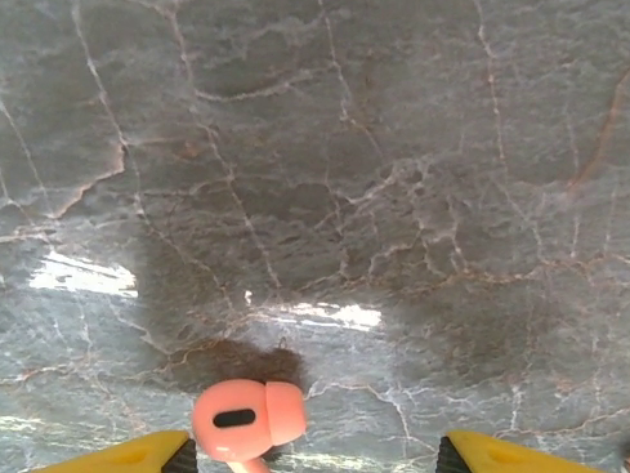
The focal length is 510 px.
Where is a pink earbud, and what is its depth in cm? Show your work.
Location: (241, 418)
Edges: (193, 410), (278, 445)
Size in the image = sqrt((278 - 193)^2 + (445 - 410)^2) = 92 px
Physical size: about 1.8 cm
Depth = focal length * physical size / size in the image = 510 * 1.8 / 92 = 10.0 cm
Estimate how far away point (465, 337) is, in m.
0.099
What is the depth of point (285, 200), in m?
0.087
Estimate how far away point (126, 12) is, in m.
0.074
